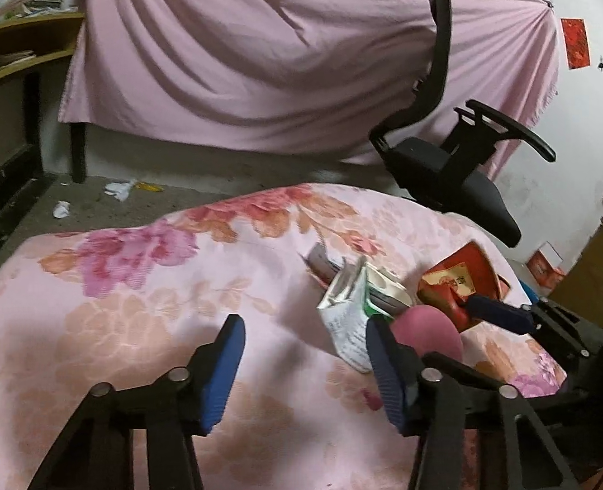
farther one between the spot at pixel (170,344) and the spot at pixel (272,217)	the spot at pixel (272,217)
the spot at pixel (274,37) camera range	0.679m
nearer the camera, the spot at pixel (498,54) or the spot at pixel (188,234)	the spot at pixel (188,234)
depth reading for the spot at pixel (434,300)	0.195m
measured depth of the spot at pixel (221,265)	0.174m
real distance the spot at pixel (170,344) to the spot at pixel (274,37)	0.889m
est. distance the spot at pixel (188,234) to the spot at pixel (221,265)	0.046m
